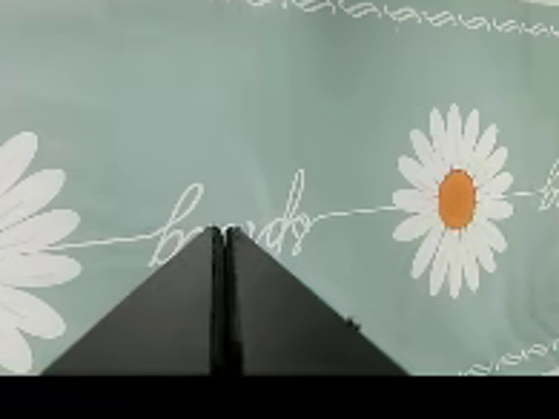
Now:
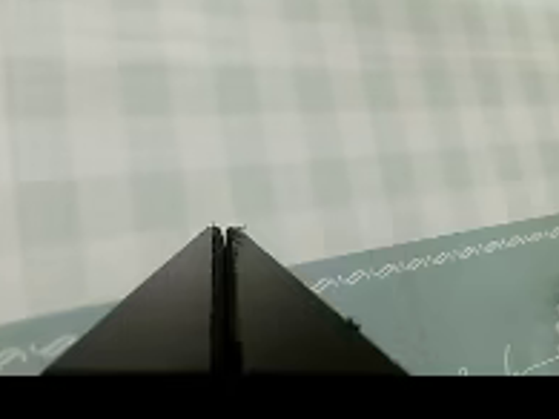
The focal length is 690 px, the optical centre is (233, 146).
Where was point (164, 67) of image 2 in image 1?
out of view
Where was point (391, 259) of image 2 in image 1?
[499, 18]
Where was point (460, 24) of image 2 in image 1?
out of view
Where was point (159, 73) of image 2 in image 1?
out of view
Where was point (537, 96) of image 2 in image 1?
out of view
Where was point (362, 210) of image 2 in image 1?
out of view
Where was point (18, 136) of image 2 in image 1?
out of view
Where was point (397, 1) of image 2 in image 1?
out of view
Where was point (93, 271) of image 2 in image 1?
out of view
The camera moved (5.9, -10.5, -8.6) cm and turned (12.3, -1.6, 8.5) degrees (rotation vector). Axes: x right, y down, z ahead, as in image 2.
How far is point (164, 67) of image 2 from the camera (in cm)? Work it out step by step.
In image 1: out of view, so can't triangulate
Estimated depth ≈ 48.2 cm
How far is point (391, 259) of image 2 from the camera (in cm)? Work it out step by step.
In image 1: (499, 18)
Lens distortion: small
Corrected for the turn = (499, 18) rotated by (-12.3, 1.6, -8.5) degrees = (504, 128)
Disparity in y = 128 - 259 = -131 px
Pixels from centre = 128 - 146 = -18 px
Depth = (focal length * move down - pixels from centre * move ahead) / disparity = (690 * (-10.5) - (-18) * (-8.6)) / (-131) = (-7245 - 154.8) / (-131) = -7399.8 / (-131) = 56.5 cm
